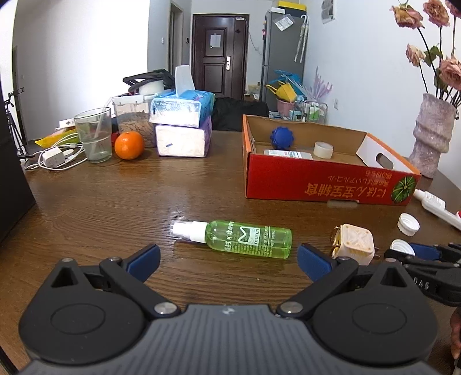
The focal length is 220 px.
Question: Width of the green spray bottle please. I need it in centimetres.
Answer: 3.1 centimeters

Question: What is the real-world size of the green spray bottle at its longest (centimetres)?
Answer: 12.9 centimeters

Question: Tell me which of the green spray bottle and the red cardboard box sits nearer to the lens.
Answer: the green spray bottle

